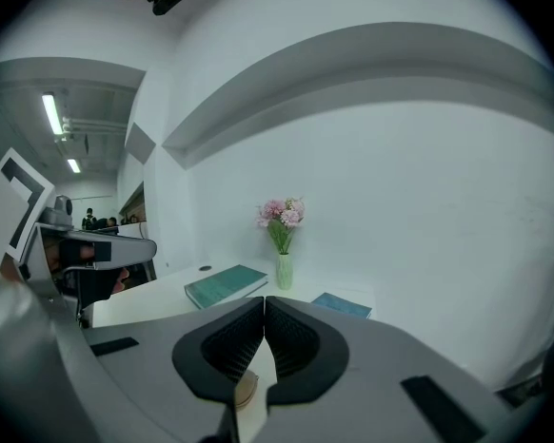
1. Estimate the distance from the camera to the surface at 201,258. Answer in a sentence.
It's 0.803 meters away.
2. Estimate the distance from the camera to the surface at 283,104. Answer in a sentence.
It's 0.420 meters away.
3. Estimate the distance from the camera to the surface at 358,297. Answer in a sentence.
It's 0.362 meters away.
